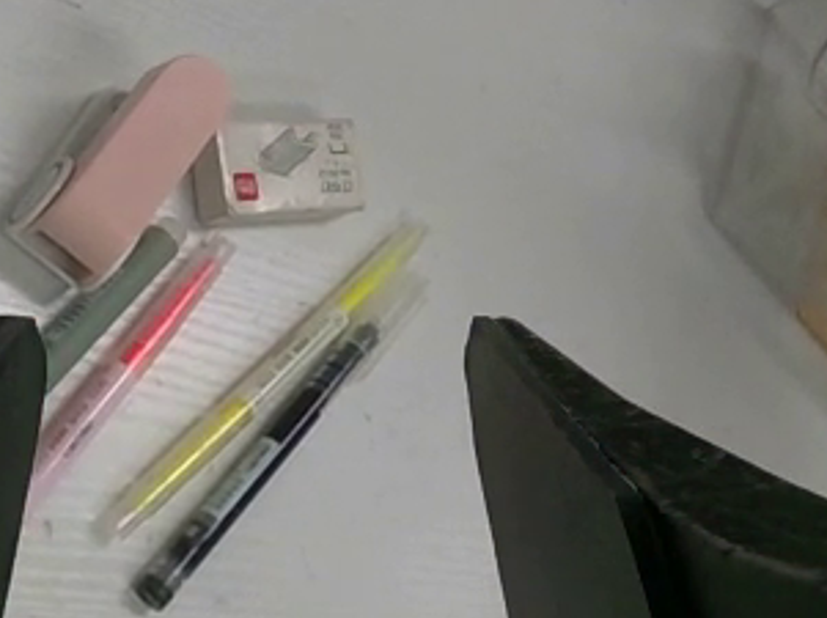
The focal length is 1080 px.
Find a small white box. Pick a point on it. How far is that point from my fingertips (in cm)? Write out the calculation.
Where the fingertips would meet: at (250, 339), depth ≈ 14.9 cm
Small white box: at (265, 171), depth ≈ 32.6 cm
Ahead = object depth − fingertip depth = 32.6 − 14.9 = 17.7 cm
Right of the fingertips ≈ -0.3 cm
Down from the fingertips ≈ -3.1 cm
Total distance = √(ahead² + right² + down²) = √(17.7² + (-0.3)² + (-3.1)²) = 18.0 cm
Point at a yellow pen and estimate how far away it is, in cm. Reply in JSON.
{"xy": [314, 336], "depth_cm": 33.9}
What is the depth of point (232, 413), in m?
0.313
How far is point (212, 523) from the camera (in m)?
0.299
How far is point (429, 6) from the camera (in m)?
0.408
